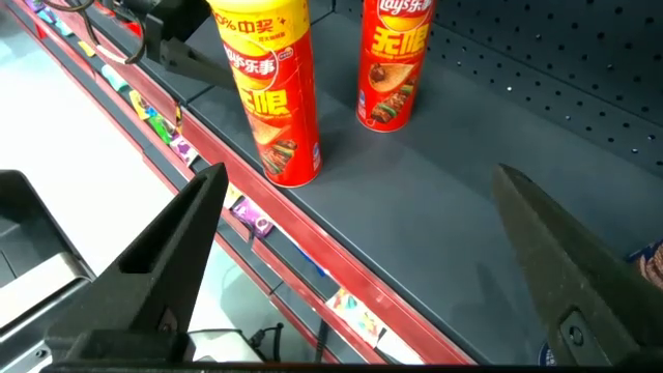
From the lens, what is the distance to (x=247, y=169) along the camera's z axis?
392mm

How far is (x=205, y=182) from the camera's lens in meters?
0.109

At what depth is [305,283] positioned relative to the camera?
0.737 m

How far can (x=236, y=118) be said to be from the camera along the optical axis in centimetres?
43.1

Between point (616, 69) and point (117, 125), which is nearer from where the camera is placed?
point (616, 69)

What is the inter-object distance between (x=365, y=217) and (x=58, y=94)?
2.082m

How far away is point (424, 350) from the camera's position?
305 millimetres

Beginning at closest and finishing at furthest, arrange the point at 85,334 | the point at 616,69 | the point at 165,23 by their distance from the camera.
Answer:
1. the point at 85,334
2. the point at 165,23
3. the point at 616,69

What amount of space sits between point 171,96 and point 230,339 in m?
0.714

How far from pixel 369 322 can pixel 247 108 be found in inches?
21.28

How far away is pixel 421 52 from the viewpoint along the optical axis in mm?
323

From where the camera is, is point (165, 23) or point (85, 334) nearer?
point (85, 334)

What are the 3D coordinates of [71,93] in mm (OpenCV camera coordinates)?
(-1332, -501, 1754)

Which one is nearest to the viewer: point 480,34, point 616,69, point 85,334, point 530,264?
point 85,334

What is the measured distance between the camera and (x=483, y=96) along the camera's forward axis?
0.442 meters

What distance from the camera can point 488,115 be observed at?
0.423 m

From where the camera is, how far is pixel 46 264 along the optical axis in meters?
0.427

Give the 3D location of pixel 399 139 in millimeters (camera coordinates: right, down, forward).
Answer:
(84, -60, 405)

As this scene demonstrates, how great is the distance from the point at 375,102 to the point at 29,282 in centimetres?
46.2

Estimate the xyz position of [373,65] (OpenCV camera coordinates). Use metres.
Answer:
(0.044, -0.123, 0.335)

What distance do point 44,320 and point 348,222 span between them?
0.375 m

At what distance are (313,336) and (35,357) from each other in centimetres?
76.2
